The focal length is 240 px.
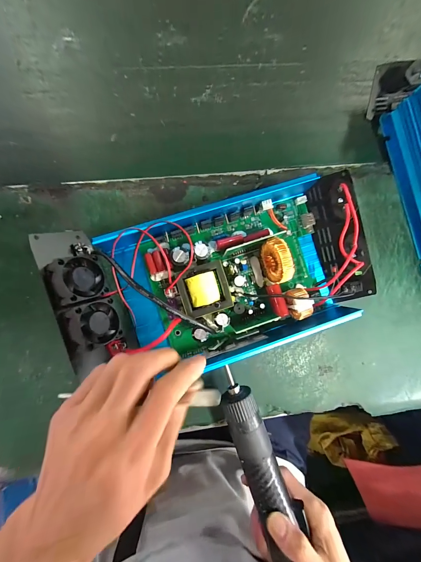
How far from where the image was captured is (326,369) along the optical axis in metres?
0.278

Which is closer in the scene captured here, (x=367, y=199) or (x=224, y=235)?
(x=224, y=235)

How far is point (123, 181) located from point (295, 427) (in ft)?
1.597

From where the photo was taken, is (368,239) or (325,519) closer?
(325,519)

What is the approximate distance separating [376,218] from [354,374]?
189mm

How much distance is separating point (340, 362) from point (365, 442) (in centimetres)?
86.1

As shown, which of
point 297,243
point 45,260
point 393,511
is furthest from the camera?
point 393,511

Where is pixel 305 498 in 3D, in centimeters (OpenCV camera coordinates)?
(9.6, 22.1, 24.1)

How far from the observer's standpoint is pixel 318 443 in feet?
2.884

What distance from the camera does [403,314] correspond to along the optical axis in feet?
0.945

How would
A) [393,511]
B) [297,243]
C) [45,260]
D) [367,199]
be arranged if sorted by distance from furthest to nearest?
1. [393,511]
2. [367,199]
3. [297,243]
4. [45,260]

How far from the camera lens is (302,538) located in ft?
0.666

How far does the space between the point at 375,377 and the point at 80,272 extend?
34.3 centimetres

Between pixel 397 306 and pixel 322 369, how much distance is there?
0.122m

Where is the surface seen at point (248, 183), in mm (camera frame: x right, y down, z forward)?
(44, -113, 275)

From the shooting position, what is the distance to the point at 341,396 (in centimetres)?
27.8

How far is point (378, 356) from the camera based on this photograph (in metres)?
0.285

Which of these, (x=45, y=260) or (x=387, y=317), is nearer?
(x=45, y=260)

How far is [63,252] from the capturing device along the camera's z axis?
225 mm

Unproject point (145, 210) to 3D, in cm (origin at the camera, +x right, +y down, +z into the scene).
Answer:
(-7.1, -7.7, 26.1)

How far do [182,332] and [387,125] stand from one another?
35.0cm

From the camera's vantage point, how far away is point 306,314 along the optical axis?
23.1cm
